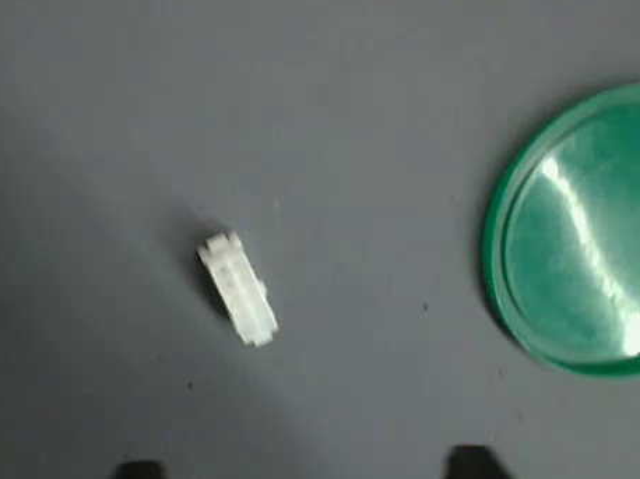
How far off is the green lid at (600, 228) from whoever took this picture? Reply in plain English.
Depth: 25.0 cm.
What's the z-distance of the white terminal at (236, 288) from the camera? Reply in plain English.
Estimated at 22.1 cm.
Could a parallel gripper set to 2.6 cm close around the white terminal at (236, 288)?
yes
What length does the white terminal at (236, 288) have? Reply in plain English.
My estimate is 3.3 cm.
